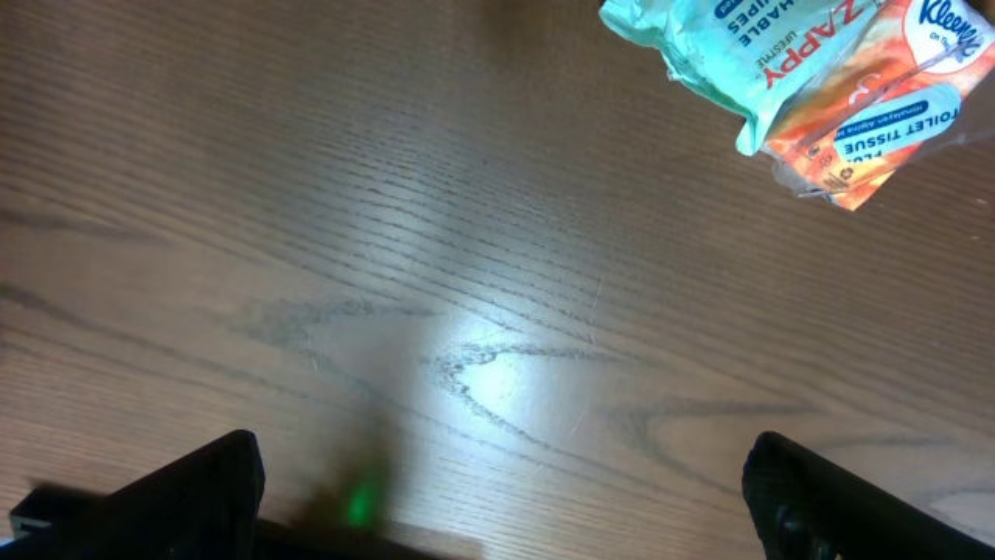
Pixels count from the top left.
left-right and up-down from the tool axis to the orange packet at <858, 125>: right: 134 mm and up: 42 mm
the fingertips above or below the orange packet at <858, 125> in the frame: below
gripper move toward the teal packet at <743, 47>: right: 83 mm, up: 68 mm and forward: 119 mm
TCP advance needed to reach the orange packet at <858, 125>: 124 mm
